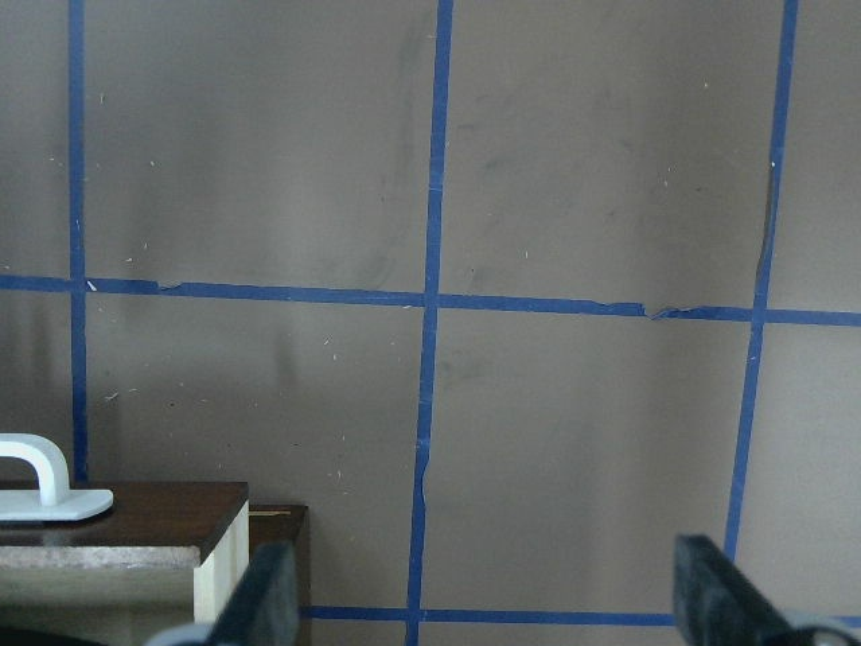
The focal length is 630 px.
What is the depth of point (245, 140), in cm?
42.2
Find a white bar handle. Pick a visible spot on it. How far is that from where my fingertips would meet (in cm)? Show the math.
Where the fingertips would meet: pixel (479, 550), depth ≈ 16.0 cm
White bar handle: pixel (36, 450), depth ≈ 32.0 cm
Ahead = object depth - fingertip depth = 32.0 - 16.0 = 16.0 cm
Right of the fingertips ≈ -21.5 cm
Down from the fingertips ≈ 0.6 cm
Distance = √(ahead² + right² + down²) = √(16.0² + (-21.5)² + 0.6²) = 26.8 cm
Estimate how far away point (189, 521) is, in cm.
31.1
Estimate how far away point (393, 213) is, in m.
0.432
